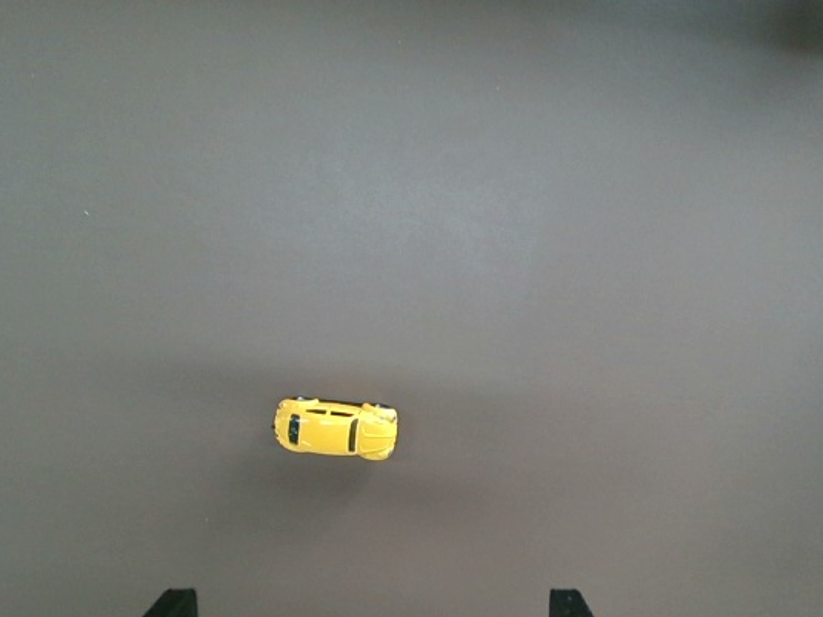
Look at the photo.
In real life, the yellow beetle car @ (309,423) is about 4 inches long.
The yellow beetle car @ (309,423) has a depth from the camera of 20 inches.
The yellow beetle car @ (309,423) measures 2 inches across.
